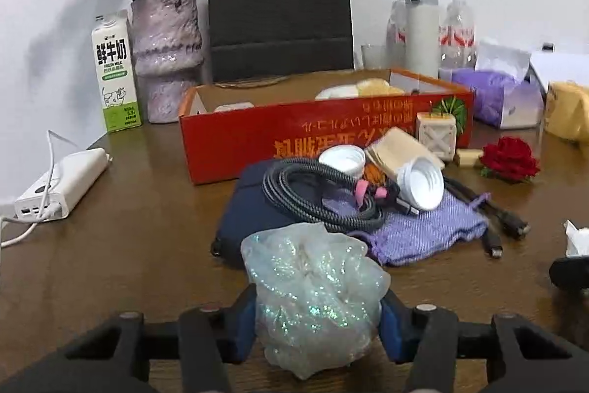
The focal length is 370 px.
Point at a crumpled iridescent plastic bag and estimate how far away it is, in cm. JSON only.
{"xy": [315, 295], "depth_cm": 12.3}
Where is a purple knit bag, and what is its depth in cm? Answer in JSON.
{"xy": [421, 226], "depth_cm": 25.2}
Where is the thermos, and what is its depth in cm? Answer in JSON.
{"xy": [421, 29], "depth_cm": 59.6}
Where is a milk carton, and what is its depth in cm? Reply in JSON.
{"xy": [116, 71], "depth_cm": 57.3}
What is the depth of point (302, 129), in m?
0.351
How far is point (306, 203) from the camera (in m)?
0.227
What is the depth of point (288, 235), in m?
0.141
